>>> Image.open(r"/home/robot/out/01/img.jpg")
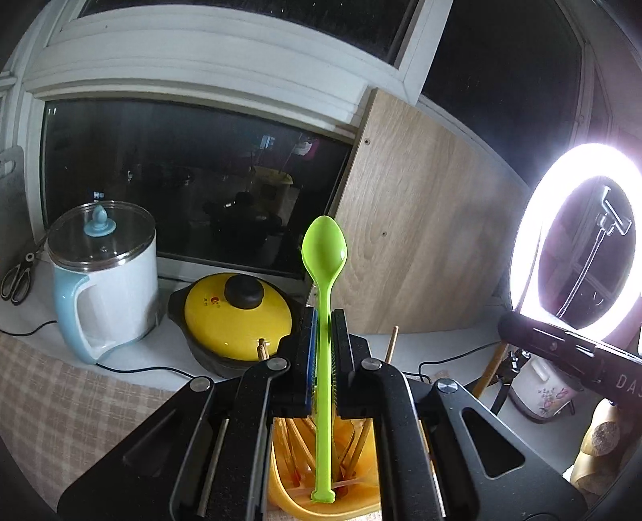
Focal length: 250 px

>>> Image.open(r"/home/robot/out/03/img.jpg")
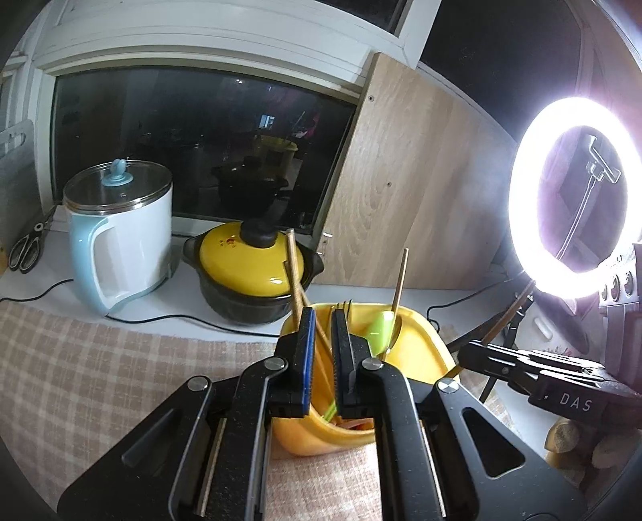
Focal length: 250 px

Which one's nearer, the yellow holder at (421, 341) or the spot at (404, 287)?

the yellow holder at (421, 341)

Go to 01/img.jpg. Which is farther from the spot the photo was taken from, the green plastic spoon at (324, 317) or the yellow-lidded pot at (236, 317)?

the yellow-lidded pot

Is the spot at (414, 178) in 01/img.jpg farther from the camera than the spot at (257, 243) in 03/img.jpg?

yes

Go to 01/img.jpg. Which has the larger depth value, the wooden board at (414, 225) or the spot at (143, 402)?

the wooden board at (414, 225)

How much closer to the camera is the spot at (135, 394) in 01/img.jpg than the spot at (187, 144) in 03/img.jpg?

15.6 centimeters

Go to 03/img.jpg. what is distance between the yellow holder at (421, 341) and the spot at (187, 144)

around 45.4 centimeters

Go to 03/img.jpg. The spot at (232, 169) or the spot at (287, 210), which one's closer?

the spot at (232, 169)

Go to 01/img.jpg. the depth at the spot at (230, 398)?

around 6.4 centimeters

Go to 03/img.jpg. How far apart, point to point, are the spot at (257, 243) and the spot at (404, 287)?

around 35.9 centimeters

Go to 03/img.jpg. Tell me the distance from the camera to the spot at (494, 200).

around 48.8 centimeters

